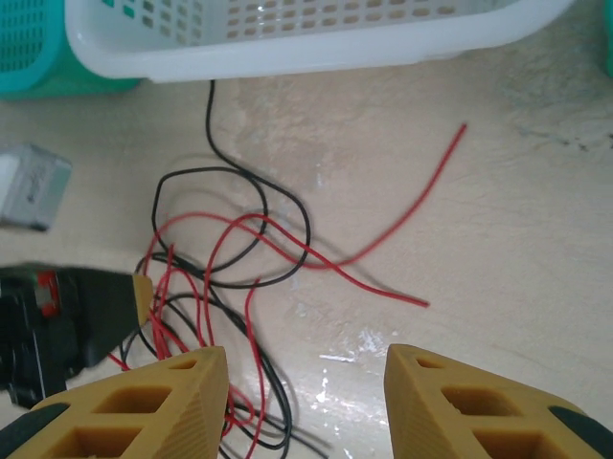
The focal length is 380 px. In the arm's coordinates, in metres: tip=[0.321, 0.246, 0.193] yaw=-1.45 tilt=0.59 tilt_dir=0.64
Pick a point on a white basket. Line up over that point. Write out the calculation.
White basket: pixel (160, 40)
Spot straight below the gripper: (389, 285)
Gap right in the image ≈ -0.155 m
Gap up in the image ≈ 0.176 m
Image right, in the arm's axes = (cos(yaw), sin(yaw)) = (cos(-1.45), sin(-1.45)) = (0.121, -0.993)
Image up, in the arm's axes = (-sin(yaw), cos(yaw)) = (0.993, 0.121)
Move = gap right × image right + gap up × image up = -0.155 × (0.121, -0.993) + 0.176 × (0.993, 0.121) = (0.156, 0.175) m
Target = tip + move = (0.321, 0.246) + (0.156, 0.175) = (0.477, 0.421) m
Length of the move = √(0.156² + 0.175²) = 0.234 m
Lined up before moving (within 0.02 m)? 0.234 ≥ 0.02, so no
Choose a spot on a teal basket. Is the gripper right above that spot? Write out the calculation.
Teal basket: pixel (39, 66)
Spot straight below the gripper: (389, 285)
Gap right in the image ≈ -0.198 m
Gap up in the image ≈ 0.138 m
Image right, in the arm's axes = (cos(yaw), sin(yaw)) = (cos(-1.45), sin(-1.45)) = (0.121, -0.993)
Image up, in the arm's axes = (-sin(yaw), cos(yaw)) = (0.993, 0.121)
Move = gap right × image right + gap up × image up = -0.198 × (0.121, -0.993) + 0.138 × (0.993, 0.121) = (0.113, 0.213) m
Target = tip + move = (0.321, 0.246) + (0.113, 0.213) = (0.434, 0.459) m
Length of the move = √(0.113² + 0.213²) = 0.241 m
Lined up (within 0.02 m)? 0.241 ≥ 0.02, so no
